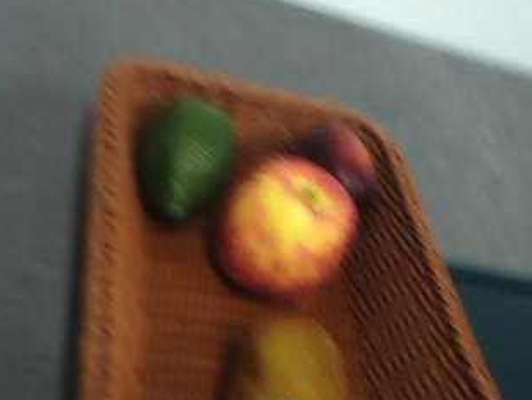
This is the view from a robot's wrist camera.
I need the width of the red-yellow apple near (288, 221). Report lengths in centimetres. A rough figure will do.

7 cm.

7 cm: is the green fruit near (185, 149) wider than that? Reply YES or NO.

NO.

